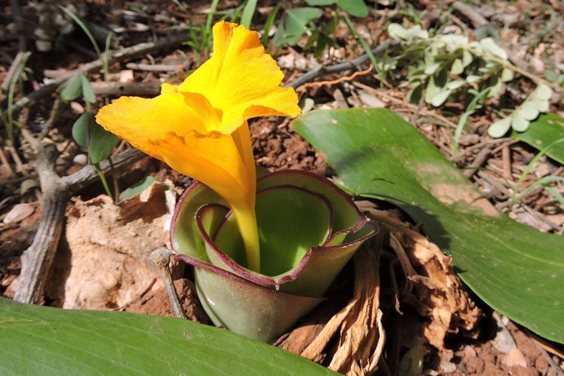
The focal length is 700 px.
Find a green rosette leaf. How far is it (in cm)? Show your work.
Location: (286, 245)
Edge pixels: (196, 276), (364, 217)
Apparent size = √((364 − 196)² + (276 − 217)²) = 178 px
Actual size ≈ 5.2 cm
Depth = focal length × actual size ÷ apparent size = 700 × 5.2 ÷ 178 = 20.4 cm
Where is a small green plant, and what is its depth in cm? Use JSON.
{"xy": [477, 79], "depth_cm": 31.9}
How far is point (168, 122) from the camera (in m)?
0.165
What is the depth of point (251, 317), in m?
0.199
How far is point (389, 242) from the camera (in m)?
0.235
